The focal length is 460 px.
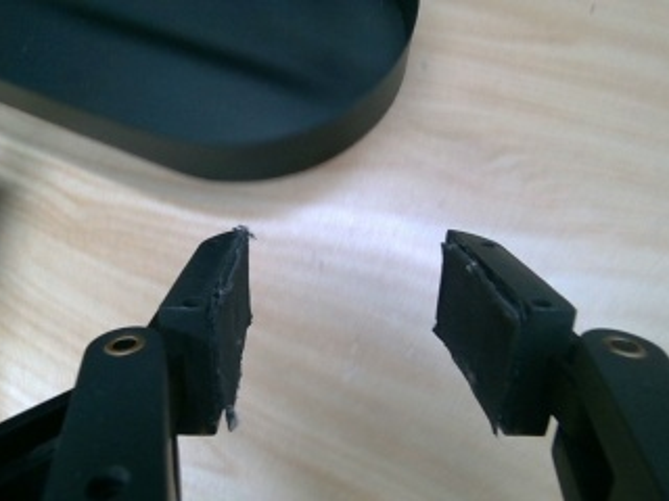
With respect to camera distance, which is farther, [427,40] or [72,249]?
[427,40]

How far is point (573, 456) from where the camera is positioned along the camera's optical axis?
0.226 ft

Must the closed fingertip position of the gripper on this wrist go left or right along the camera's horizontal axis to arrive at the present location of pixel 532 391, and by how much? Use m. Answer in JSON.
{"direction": "right", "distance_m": 0.031}

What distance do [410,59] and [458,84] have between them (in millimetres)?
26

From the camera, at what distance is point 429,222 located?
0.19 metres

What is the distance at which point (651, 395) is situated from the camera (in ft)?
0.20

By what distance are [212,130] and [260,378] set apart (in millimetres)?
111

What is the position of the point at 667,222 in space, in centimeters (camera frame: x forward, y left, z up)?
(18.6, -13.1, 1.1)

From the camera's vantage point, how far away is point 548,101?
0.681ft

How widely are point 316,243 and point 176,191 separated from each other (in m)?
0.07

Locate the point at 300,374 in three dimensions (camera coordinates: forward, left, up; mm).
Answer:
(164, 13, -45)

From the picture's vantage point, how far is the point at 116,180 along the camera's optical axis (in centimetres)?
19.4

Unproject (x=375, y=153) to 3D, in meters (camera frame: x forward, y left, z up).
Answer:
(0.198, -0.017, 0.042)

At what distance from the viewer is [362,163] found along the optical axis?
0.20 meters

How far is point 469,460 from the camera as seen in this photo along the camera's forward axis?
0.508 ft

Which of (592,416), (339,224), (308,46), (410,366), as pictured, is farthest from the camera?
(308,46)

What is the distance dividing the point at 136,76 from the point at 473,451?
215mm

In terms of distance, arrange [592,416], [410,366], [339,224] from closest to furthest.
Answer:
[592,416]
[410,366]
[339,224]

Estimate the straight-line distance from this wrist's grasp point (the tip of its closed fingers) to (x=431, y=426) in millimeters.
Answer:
76

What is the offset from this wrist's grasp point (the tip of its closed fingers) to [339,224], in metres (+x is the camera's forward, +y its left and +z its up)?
(0.073, 0.000, 0.019)

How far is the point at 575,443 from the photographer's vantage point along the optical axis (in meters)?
0.07

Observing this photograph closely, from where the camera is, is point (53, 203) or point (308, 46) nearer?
point (53, 203)

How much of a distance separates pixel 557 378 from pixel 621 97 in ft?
0.61

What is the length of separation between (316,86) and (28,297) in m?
0.15

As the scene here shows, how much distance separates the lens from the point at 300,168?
191mm

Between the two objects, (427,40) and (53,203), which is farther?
(427,40)

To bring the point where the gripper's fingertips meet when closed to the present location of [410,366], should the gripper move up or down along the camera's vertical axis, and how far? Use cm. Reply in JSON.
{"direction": "down", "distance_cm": 3.3}
